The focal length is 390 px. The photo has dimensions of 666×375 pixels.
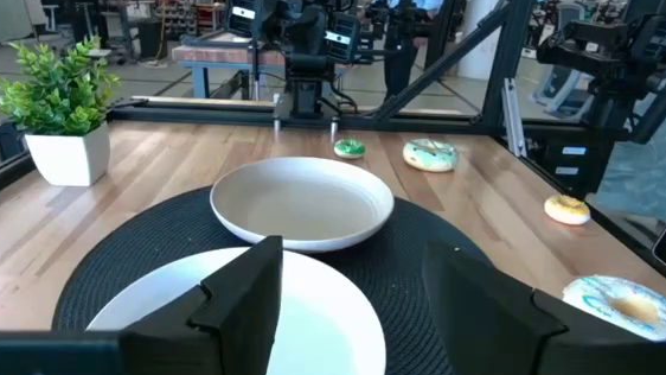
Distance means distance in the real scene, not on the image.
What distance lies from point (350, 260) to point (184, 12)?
403.9cm

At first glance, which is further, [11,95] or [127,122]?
[127,122]

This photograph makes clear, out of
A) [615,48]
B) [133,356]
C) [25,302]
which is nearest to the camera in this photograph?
[133,356]

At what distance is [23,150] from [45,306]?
0.348m

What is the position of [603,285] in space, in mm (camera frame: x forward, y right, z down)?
(326, 230, 83)

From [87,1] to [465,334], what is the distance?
449.0 cm

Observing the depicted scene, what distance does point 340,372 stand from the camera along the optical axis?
0.826 feet

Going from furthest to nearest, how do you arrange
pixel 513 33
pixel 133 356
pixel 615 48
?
pixel 615 48
pixel 513 33
pixel 133 356

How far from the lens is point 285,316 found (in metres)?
0.299

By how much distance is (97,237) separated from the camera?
1.244 ft

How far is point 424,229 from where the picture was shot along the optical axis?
1.431 ft

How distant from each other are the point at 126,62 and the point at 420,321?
423.2cm

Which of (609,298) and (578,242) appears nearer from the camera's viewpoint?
(609,298)

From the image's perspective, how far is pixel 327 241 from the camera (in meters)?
0.352

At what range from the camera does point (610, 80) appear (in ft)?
2.559

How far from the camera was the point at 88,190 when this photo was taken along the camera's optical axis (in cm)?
46.2

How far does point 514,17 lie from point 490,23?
0.131 feet

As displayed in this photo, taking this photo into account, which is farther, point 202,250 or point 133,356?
point 202,250

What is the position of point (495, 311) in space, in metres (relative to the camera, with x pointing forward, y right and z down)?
(0.071, 0.030, 0.023)

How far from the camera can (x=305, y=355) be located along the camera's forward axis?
268mm

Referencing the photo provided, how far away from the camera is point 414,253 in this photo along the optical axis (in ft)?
1.294

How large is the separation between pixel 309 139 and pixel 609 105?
24.95 inches

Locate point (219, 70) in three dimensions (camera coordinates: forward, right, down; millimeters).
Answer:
(1925, -571, -587)
